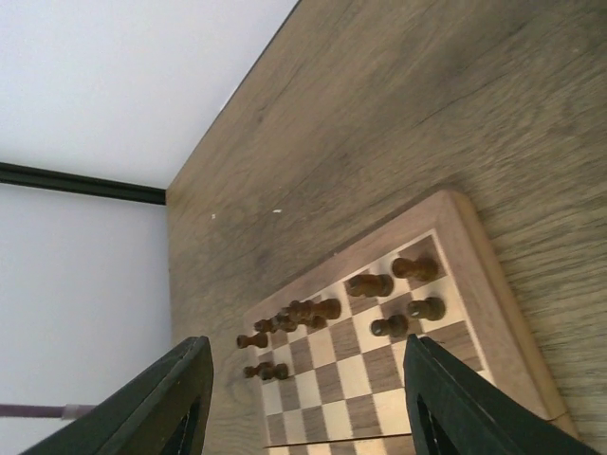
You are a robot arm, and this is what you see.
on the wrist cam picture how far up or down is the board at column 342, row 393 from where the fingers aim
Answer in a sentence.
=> It's 0.178 m down.
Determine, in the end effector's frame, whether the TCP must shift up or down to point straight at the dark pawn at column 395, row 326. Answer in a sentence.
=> You'd move down.
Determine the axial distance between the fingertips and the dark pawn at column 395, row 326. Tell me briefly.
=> 0.129 m more.
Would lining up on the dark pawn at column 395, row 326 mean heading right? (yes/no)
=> yes
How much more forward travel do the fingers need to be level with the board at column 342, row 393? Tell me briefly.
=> 0.143 m along the approach axis.
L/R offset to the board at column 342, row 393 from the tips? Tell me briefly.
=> 0.030 m right.
